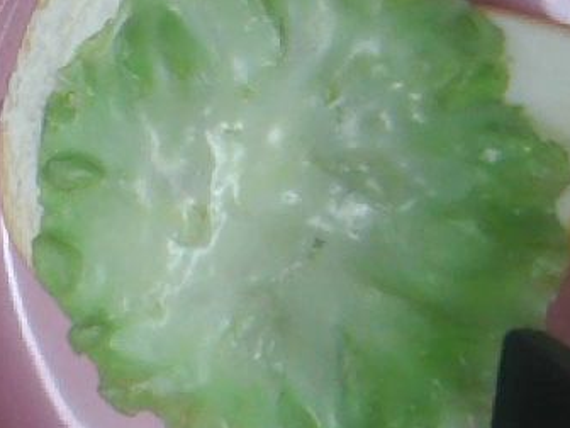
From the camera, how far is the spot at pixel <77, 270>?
Roughly 186 millimetres from the viewpoint.

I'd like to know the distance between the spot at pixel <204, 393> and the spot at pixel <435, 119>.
Approximately 75 millimetres.

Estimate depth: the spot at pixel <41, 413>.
Close to 222 millimetres.

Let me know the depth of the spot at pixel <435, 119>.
That's 155 millimetres.

